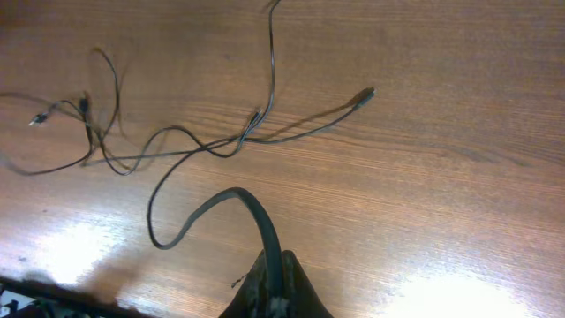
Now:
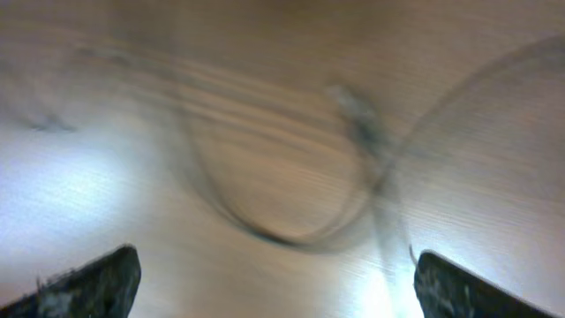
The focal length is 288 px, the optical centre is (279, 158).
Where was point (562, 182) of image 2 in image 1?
[423, 139]
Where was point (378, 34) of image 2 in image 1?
[331, 86]
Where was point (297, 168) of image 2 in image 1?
[302, 151]
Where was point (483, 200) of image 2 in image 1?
[392, 153]
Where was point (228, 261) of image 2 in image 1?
[271, 208]
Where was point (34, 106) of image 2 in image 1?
[166, 139]
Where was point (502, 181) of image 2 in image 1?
[398, 143]
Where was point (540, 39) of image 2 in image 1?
[397, 81]
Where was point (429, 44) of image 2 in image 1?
[353, 88]
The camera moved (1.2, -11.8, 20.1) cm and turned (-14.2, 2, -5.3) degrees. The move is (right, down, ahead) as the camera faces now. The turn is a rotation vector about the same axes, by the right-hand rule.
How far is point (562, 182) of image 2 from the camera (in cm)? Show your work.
Match in image 1: (423, 139)
Lens distortion: small
Without the rotation = (423, 139) rotated by (14.2, -2, 5.3) degrees = (421, 79)
Parallax in x = 421 − 562 = -141 px
Pixels from centre = 421 − 279 = 142 px
Depth = (focal length × move right − pixels from centre × move ahead) ÷ parallax = (288 × 1.2 − 142 × 20.1) ÷ (-141) = (345.6 − 2854.2) ÷ (-141) = -2508.6 ÷ (-141) = 17.8 cm
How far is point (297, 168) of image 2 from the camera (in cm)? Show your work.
Match in image 1: (302, 151)
Lens distortion: small
Without the rotation = (302, 151) rotated by (14.2, -2, 5.3) degrees = (296, 80)
Parallax in y = 80 − 168 = -88 px
Pixels from centre = 80 − 158 = -78 px
Depth = (focal length × move down − pixels from centre × move ahead) ÷ parallax = (288 × (-11.8) − (-78) × 20.1) ÷ (-88) = (-3398.4 − (-1567.8)) ÷ (-88) = -1830.6 ÷ (-88) = 20.8 cm
